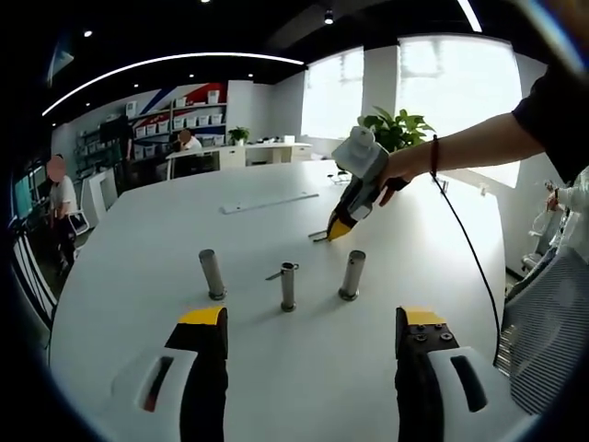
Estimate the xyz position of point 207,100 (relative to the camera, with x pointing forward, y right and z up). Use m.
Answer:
(4.026, -2.723, 3.377)

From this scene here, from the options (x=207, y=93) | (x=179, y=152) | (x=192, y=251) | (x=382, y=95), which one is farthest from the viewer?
(x=207, y=93)

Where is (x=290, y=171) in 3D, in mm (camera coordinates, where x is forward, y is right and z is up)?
(937, -83, 260)

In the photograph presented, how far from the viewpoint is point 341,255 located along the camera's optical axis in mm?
326

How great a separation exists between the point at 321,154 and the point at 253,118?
270.8 cm

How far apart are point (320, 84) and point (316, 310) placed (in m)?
4.462

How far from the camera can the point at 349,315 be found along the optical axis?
0.211 meters

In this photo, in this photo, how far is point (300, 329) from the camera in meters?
0.192

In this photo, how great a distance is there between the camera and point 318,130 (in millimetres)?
3817

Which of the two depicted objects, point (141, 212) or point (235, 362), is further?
point (141, 212)

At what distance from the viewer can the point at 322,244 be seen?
35.3 cm

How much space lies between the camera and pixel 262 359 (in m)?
0.154

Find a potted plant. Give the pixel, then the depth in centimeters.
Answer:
[396,128], 72.5 centimeters

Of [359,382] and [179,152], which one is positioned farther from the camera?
[179,152]

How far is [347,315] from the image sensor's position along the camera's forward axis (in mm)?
211

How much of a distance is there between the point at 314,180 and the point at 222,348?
0.749 metres

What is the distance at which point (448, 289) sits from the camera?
0.240m

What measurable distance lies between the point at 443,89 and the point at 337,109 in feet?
6.937
